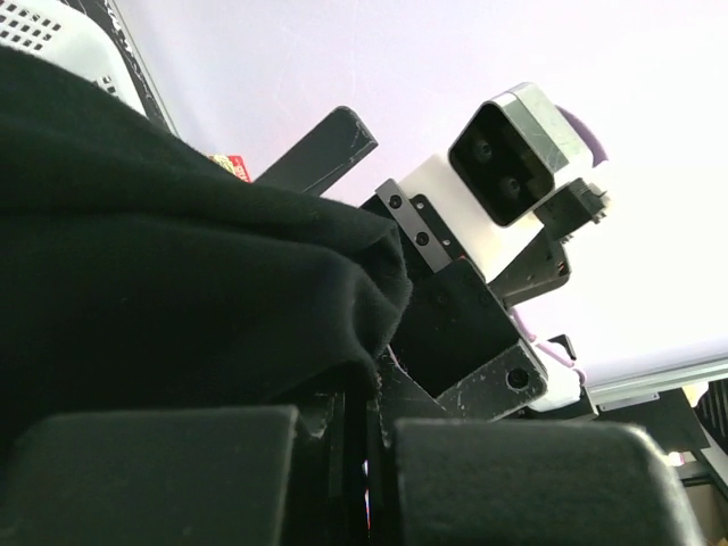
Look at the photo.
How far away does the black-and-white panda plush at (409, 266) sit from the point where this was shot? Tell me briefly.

I can't spot any black-and-white panda plush.

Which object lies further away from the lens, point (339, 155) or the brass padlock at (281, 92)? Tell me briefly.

No brass padlock in view, so I can't say.

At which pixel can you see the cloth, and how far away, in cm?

(171, 262), 9.2 centimeters

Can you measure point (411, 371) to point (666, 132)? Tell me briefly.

About 66.6 centimeters.

